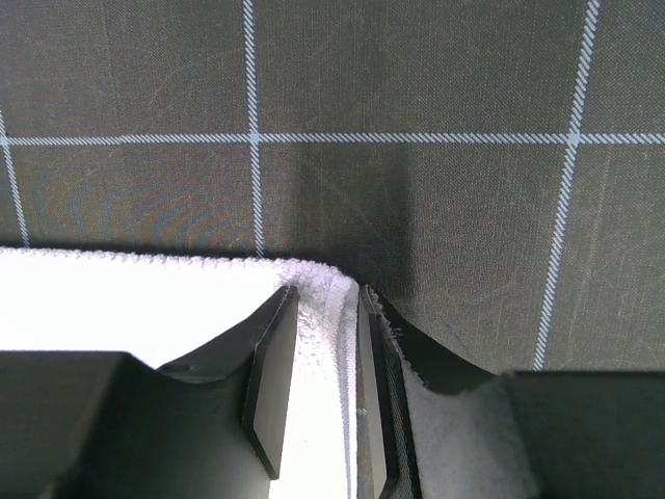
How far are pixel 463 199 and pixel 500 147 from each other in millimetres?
20

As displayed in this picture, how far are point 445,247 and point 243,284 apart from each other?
0.076 metres

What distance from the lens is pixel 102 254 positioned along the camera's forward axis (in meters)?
0.168

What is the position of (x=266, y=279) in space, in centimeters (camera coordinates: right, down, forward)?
(-2.5, 1.1, 15.4)

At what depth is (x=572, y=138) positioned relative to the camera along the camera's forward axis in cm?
12.5

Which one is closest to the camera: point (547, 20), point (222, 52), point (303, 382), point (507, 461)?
point (507, 461)

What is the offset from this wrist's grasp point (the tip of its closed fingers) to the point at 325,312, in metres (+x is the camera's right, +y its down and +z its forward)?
(0.000, 0.006, 0.003)

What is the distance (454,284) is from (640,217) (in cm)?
6.1

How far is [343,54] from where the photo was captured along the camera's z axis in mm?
131

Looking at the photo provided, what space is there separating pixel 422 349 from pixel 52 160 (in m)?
0.163

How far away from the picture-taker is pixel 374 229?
0.145 metres

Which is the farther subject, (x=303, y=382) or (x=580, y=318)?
(x=303, y=382)

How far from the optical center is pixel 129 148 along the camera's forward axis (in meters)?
0.155

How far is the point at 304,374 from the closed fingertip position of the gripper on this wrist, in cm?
3.6

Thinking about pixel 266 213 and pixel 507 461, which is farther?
pixel 266 213

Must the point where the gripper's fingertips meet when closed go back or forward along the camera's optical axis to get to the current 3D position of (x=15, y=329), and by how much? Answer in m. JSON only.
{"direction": "forward", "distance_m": 0.030}

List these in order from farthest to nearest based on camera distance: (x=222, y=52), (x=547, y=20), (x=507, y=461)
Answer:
(x=222, y=52), (x=547, y=20), (x=507, y=461)

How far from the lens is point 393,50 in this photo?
5.04 inches

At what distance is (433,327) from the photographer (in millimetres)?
150

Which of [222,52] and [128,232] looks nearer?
[222,52]

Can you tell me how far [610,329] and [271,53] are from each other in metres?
0.148

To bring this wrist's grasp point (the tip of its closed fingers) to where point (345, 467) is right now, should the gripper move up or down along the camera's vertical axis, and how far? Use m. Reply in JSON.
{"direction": "down", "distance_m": 0.075}

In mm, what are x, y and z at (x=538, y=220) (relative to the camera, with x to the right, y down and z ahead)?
(67, -9, 133)

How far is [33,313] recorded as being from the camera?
175 mm

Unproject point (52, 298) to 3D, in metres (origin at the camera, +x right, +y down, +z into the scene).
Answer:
(-0.120, 0.021, 0.172)

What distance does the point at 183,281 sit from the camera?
16.0 cm

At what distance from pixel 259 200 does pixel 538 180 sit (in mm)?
96
